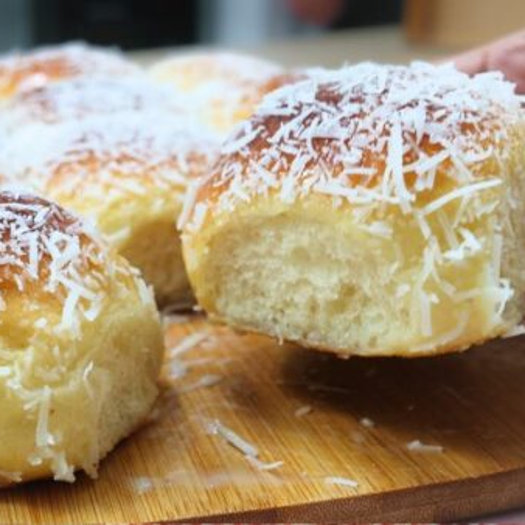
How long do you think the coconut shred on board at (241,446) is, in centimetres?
Estimated 1.8 cm.
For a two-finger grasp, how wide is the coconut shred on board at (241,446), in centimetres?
Best guess: 0.3 cm.
